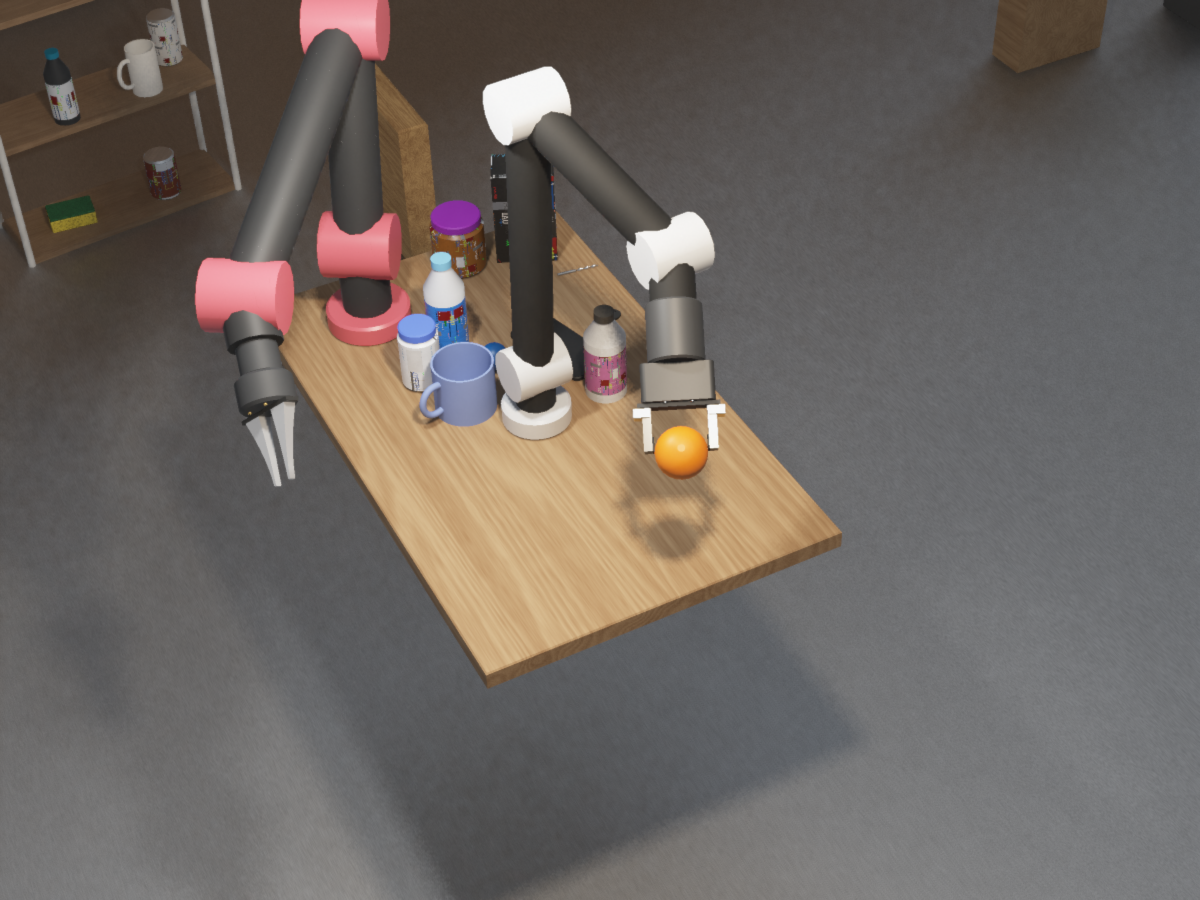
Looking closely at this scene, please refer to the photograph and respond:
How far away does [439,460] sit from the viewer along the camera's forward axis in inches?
107.05

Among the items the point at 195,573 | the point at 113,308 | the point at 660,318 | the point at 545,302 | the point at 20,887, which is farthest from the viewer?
the point at 113,308

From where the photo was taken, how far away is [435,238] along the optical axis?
2.996 meters

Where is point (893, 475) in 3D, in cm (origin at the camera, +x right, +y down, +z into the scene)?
(59.2, 5.1, 384.8)

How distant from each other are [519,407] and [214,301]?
1.557 ft

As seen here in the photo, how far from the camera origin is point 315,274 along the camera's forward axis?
4.401 meters

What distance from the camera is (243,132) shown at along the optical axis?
485.9 centimetres

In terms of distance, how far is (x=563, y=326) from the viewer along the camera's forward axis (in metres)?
2.927

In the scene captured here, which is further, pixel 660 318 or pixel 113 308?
pixel 113 308

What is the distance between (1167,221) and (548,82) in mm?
2517

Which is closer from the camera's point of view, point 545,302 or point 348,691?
point 545,302

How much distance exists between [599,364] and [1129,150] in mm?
2419

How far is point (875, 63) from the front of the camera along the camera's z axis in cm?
503.2

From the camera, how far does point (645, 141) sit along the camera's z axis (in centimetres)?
478.1

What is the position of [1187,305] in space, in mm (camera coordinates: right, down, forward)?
(1303, -321, 4235)

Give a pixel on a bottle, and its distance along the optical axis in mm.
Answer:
(446, 301), 2809 mm

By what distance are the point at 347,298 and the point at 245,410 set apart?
44.3cm

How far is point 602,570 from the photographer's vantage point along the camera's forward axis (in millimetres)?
2548
